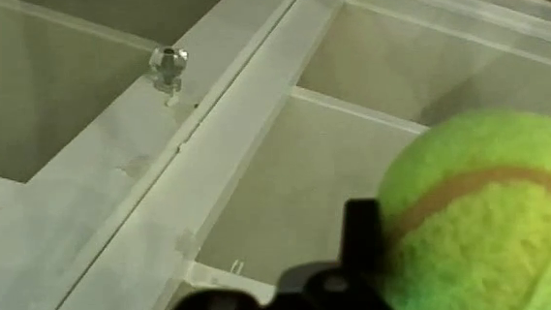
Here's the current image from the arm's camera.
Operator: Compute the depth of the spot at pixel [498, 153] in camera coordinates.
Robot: approx. 5.7in
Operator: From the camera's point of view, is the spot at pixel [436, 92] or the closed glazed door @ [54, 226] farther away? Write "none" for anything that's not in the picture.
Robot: the spot at pixel [436, 92]
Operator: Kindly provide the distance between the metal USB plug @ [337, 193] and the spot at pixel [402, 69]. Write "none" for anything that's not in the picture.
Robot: none
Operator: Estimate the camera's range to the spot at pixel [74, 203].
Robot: approx. 18.0in
